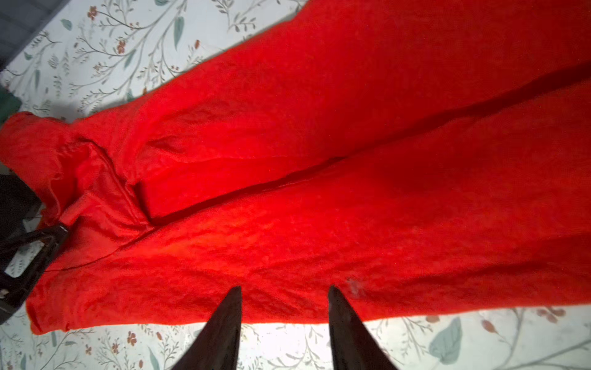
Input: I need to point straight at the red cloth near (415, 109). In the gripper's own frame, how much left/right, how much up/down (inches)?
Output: Go 3.5 in right and 2.6 in up.
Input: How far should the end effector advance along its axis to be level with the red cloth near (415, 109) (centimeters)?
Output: It's 7.8 cm.
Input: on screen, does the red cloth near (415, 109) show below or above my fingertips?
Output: The red cloth near (415, 109) appears above the fingertips in the image.
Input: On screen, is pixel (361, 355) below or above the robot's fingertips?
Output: Pixel (361, 355) appears below the robot's fingertips in the shot.
